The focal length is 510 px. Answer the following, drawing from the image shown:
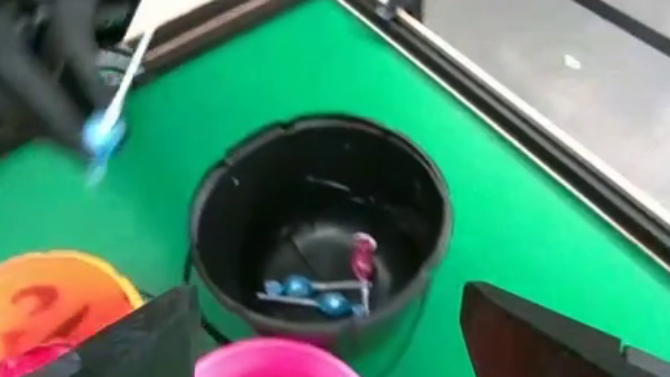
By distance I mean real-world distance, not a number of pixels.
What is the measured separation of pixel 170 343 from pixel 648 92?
194.9 cm

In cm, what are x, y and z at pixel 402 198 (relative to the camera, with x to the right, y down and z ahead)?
(5.4, 0.9, 42.1)

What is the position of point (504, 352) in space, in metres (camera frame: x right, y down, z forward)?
(0.030, 0.029, 0.091)

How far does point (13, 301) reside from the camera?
1.138 feet

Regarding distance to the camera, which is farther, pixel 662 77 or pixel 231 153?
pixel 662 77

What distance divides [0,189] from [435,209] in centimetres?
49.2

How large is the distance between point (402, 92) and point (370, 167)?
202mm

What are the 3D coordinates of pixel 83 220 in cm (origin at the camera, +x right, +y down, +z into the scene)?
(-26.9, 3.4, 51.7)

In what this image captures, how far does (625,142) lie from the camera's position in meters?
1.60

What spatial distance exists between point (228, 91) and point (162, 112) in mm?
84

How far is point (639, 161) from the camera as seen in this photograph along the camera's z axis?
1.56 metres

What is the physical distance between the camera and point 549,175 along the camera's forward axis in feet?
1.70

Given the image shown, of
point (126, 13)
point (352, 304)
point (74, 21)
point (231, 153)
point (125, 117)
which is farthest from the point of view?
point (125, 117)

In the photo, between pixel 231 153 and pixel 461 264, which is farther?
pixel 461 264

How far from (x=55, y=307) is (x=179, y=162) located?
0.23m

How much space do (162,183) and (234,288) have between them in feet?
0.64

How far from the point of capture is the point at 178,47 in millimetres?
654

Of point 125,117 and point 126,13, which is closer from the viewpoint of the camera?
point 126,13

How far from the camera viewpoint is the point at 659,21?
6.237 ft

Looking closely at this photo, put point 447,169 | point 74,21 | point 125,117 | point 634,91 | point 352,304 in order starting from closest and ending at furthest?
point 74,21
point 352,304
point 447,169
point 125,117
point 634,91

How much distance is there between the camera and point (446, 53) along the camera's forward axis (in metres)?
0.61

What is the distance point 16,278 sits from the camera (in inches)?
13.23

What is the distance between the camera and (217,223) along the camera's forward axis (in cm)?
37.4
